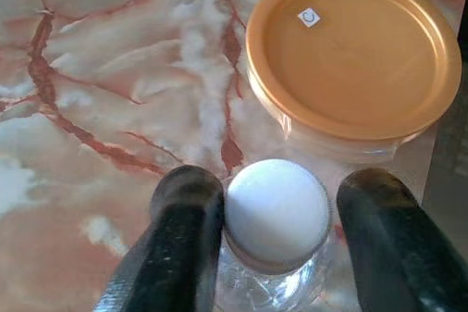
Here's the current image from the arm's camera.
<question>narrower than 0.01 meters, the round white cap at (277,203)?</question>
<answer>No</answer>
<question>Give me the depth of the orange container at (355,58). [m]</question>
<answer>0.227 meters</answer>
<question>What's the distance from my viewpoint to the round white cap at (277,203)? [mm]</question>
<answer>96 millimeters</answer>
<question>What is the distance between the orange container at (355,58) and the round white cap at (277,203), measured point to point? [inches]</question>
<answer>6.3 inches</answer>
